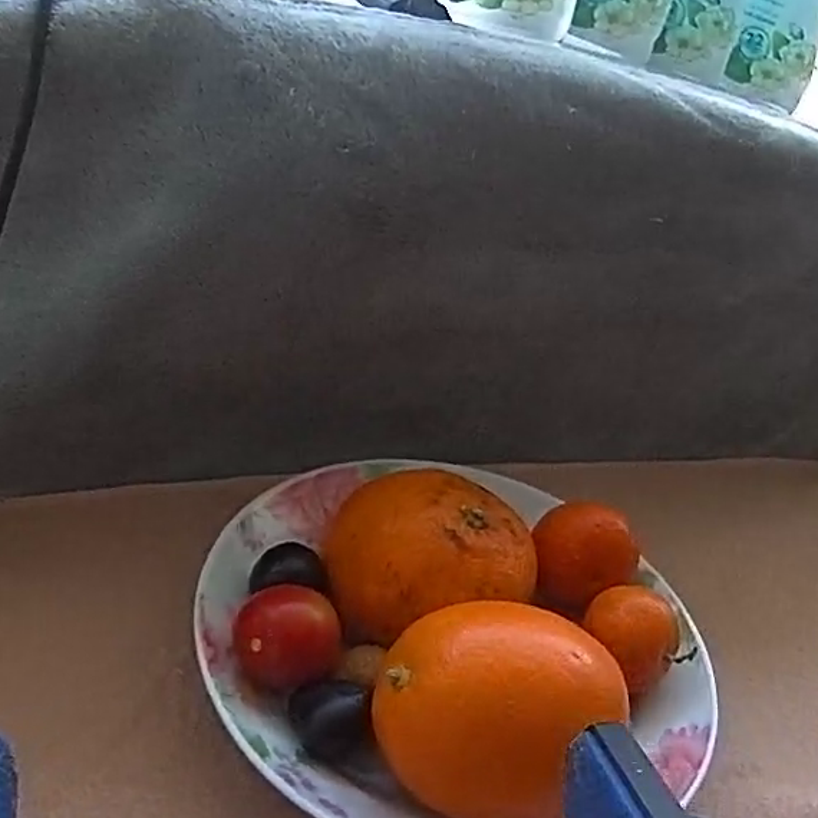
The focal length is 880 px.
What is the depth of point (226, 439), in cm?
32.3
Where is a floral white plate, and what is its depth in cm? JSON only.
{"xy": [366, 805], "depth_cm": 23.6}
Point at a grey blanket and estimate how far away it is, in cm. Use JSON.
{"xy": [294, 236], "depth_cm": 27.0}
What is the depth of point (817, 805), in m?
0.273
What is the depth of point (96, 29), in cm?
23.2
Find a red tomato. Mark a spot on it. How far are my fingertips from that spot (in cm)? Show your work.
Where the fingertips would meet: at (289, 729), depth ~ 13.1 cm
Red tomato: at (287, 632), depth ~ 25.4 cm
Forward = object depth - fingertip depth = 25.4 - 13.1 = 12.3 cm
Right of the fingertips ~ -0.1 cm
Down from the fingertips ~ 0.4 cm
Straight-line distance = sqrt(forward**2 + right**2 + down**2) = sqrt(12.3**2 + (-0.1)**2 + 0.4**2) = 12.3 cm
